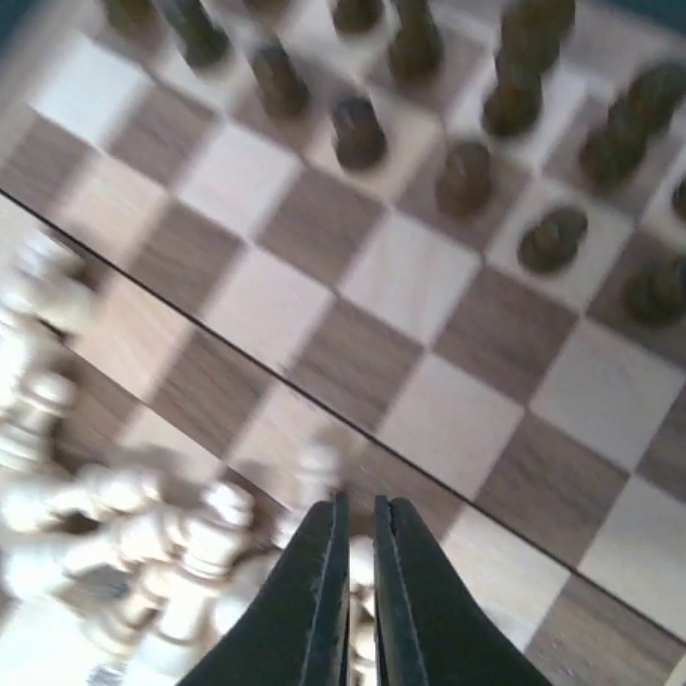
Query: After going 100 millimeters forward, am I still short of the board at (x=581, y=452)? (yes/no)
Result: No.
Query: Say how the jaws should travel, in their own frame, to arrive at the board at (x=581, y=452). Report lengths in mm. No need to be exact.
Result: Right 58 millimeters, down 24 millimeters, forward 52 millimeters.
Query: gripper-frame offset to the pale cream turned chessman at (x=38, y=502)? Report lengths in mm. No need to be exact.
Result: Left 86 millimeters, down 40 millimeters, forward 48 millimeters.
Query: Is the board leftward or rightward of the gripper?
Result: Right.
